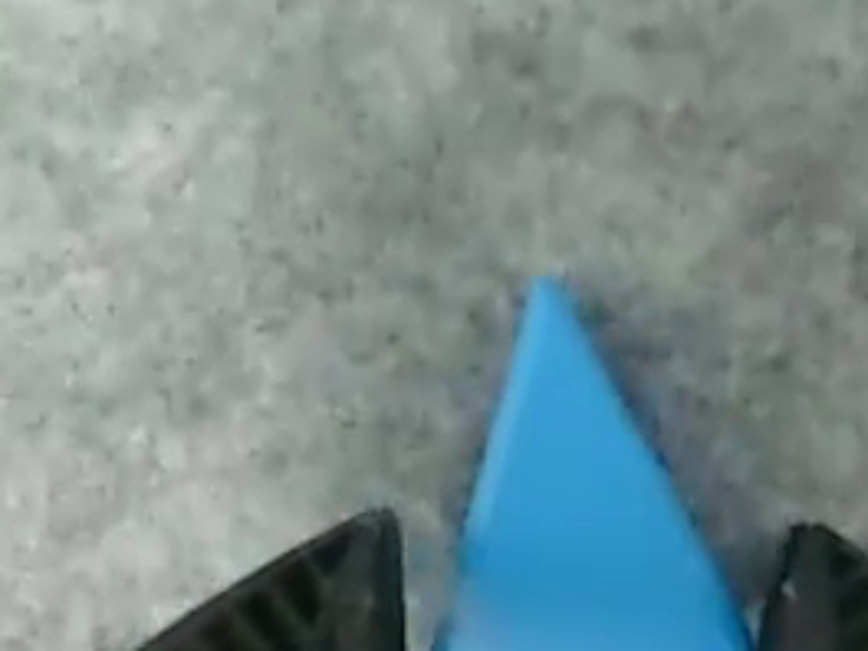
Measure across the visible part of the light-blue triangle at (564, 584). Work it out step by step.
Actual size ≈ 2.3 cm
Edge pixels: (461, 557), (750, 634)
Apparent size = √((750 − 461)² + (634 − 557)²) = 299 px
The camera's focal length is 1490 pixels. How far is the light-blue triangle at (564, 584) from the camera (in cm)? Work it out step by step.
Distance = focal length × actual size / apparent size = 1490 × 2.3 / 299 = 11.5 cm
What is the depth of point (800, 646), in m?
0.106
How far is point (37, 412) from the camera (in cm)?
12.7
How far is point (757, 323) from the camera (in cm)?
11.8
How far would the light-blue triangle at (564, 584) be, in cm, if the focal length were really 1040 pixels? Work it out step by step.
Distance = focal length × actual size / apparent size = 1040 × 2.3 / 299 = 8.0 cm
